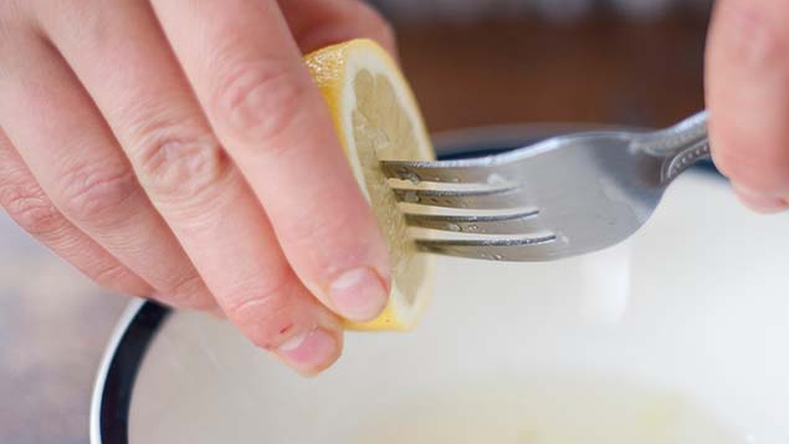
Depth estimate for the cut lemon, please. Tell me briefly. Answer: The depth is 39.8 centimeters.
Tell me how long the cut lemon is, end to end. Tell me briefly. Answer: About 5.6 centimeters, I think.
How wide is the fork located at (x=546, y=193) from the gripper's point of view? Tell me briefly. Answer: Just about 2.2 centimeters.
